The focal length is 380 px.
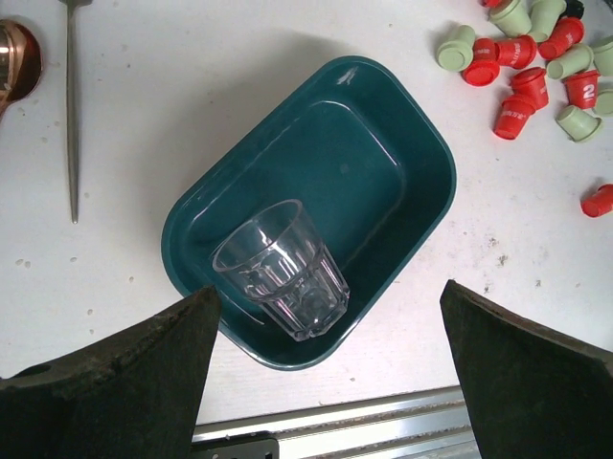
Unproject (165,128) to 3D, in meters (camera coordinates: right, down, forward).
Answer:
(-0.120, -0.087, 0.315)

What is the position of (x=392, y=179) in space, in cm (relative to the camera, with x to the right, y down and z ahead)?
(8.7, -5.3, 38.4)

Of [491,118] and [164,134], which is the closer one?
[164,134]

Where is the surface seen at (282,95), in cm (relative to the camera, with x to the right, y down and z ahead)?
(-2.3, -12.7, 34.9)

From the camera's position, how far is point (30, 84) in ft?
0.896

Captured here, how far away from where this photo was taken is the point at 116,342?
8.8 cm

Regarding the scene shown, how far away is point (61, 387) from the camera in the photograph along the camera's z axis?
62 mm

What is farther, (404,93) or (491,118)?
(491,118)

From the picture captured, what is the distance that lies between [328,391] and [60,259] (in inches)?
10.28

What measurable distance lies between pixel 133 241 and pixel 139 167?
0.061 m

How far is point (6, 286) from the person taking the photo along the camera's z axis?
0.909 ft

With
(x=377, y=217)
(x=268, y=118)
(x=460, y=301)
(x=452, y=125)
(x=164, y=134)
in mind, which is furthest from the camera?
(x=452, y=125)

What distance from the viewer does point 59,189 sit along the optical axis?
0.288 meters

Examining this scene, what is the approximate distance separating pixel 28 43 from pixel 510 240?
1.626 feet

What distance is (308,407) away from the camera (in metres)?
0.356

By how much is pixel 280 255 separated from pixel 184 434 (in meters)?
0.154

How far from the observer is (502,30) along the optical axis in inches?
17.16

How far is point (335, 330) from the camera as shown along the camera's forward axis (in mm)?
300

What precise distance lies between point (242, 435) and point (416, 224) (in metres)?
0.247

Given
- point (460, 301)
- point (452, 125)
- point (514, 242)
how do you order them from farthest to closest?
1. point (514, 242)
2. point (452, 125)
3. point (460, 301)

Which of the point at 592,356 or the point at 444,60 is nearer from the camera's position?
the point at 592,356

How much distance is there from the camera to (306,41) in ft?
1.173

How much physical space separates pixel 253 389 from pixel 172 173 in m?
0.204
